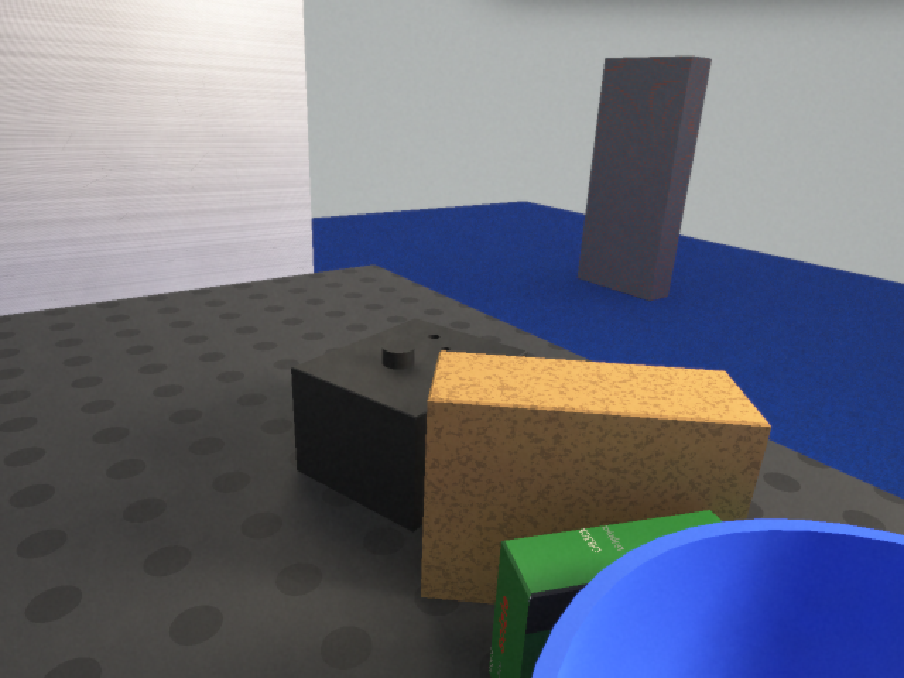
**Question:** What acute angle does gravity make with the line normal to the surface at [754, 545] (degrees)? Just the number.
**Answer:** 88

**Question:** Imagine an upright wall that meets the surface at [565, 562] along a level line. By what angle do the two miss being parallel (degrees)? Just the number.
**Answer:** 90

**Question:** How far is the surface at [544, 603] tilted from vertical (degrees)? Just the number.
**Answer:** 0

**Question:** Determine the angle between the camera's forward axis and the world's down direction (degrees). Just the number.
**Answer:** 68

